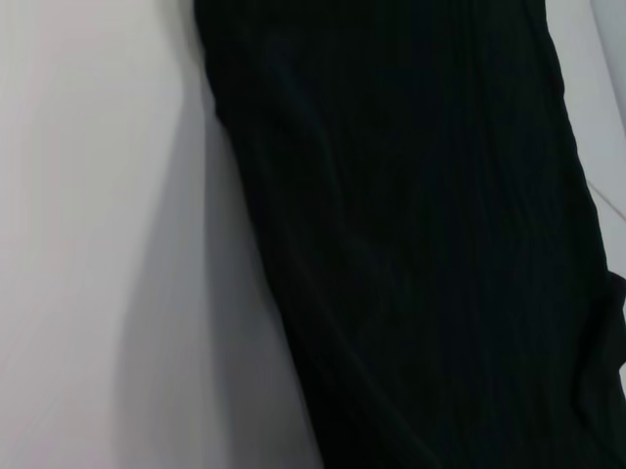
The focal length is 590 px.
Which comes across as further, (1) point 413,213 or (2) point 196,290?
(1) point 413,213

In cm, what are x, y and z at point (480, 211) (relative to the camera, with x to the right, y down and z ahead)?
(11.8, -1.8, 40.3)

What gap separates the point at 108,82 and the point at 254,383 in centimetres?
11.4

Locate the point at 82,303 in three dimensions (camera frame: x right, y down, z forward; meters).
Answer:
(-0.063, 0.019, 0.170)

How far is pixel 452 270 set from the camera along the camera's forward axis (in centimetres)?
34.7

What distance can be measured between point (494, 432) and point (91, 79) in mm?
274

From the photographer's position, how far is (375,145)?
1.036 feet

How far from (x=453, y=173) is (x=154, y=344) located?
0.847ft

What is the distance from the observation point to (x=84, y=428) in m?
0.16

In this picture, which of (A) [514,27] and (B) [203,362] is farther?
(A) [514,27]

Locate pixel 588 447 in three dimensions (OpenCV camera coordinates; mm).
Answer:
(204, 151, 434)

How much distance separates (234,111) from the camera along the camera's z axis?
0.24 m

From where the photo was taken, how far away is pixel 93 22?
0.657 feet

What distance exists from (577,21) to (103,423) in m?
0.92

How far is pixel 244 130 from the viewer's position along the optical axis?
9.40 inches

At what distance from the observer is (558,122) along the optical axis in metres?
0.61

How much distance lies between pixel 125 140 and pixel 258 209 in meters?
0.06

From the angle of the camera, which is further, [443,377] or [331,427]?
[443,377]

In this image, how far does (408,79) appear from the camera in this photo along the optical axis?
37.2 centimetres

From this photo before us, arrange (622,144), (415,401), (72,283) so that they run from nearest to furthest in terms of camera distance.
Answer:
(72,283), (415,401), (622,144)

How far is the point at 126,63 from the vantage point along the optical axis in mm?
207

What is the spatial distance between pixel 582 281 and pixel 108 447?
46.7 cm

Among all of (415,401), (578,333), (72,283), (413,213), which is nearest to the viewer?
(72,283)
